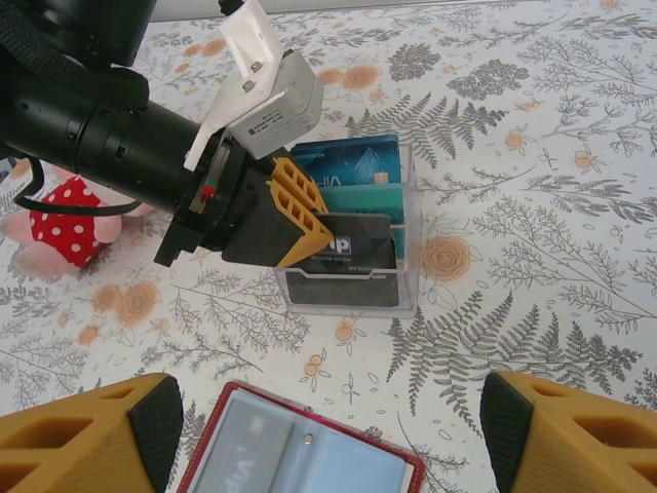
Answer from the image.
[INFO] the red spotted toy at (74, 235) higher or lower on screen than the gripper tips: higher
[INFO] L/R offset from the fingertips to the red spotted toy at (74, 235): left 25.5 cm
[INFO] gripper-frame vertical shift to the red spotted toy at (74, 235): down 9.6 cm
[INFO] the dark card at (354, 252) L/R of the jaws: right
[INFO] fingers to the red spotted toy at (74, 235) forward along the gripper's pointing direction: 29.5 cm
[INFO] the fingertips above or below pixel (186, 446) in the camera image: above
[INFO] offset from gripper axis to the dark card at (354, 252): right 1.7 cm, down 6.2 cm
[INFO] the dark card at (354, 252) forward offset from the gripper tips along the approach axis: 19.1 cm
